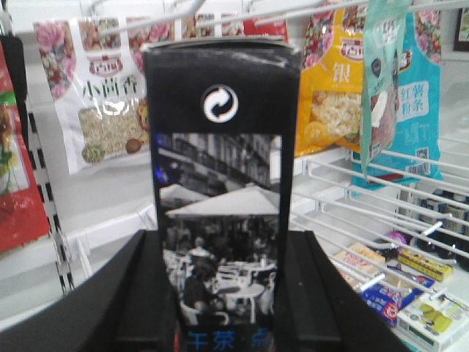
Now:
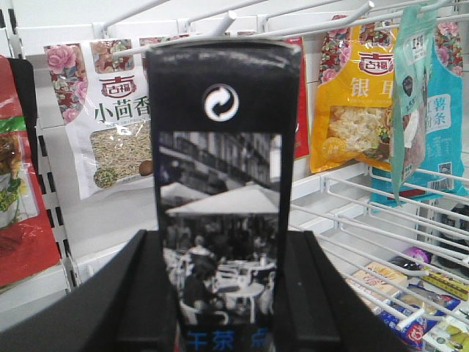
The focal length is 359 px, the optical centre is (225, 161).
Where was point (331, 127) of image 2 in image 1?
[314, 111]
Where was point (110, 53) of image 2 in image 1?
[97, 31]
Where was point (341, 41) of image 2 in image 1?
[324, 26]
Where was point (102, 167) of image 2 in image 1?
[90, 143]
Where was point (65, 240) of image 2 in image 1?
[55, 215]
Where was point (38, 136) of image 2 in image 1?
[28, 113]
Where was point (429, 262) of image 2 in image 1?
[408, 244]
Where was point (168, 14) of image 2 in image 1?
out of view
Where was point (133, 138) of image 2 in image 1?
[120, 116]
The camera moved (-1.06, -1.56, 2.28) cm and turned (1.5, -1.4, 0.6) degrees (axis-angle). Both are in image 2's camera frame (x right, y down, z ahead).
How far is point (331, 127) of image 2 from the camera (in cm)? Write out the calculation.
Same point in image 1: (314, 111)
Lens distortion: small
With the camera's turn undone = (314, 111) rotated by (-1.5, 1.4, -0.6) degrees = (323, 119)
Shift in x = 323 - 331 = -8 px, too small to triangulate
Estimated depth ≈ 68.2 cm
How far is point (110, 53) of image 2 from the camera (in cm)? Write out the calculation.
Same point in image 1: (97, 31)
Lens distortion: small
With the camera's turn undone = (97, 31) rotated by (-1.5, 1.4, -0.6) degrees = (107, 44)
Shift in y = 44 - 53 = -9 px, too small to triangulate
Estimated depth ≈ 41.2 cm
